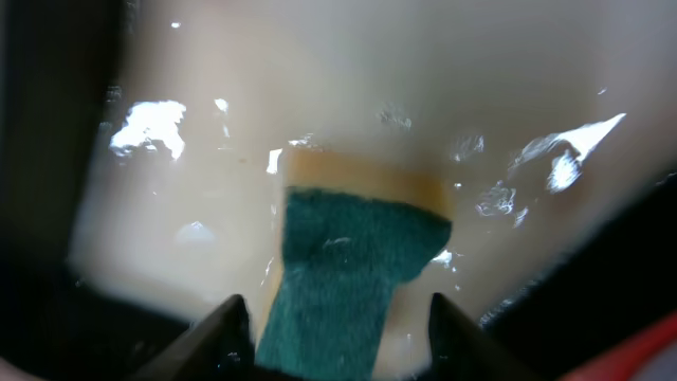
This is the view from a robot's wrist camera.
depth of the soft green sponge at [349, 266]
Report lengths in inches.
4.7 inches

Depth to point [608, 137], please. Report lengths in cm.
11.8 centimeters

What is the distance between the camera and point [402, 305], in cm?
16.2 centimeters

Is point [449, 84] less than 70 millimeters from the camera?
no

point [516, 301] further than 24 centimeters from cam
no

